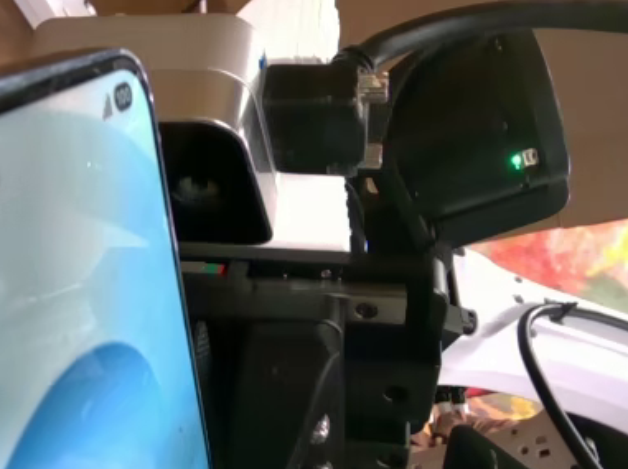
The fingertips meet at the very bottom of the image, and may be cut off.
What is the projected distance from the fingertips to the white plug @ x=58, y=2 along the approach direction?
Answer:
Roughly 0.357 meters
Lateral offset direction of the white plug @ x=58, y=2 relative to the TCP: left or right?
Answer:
Left
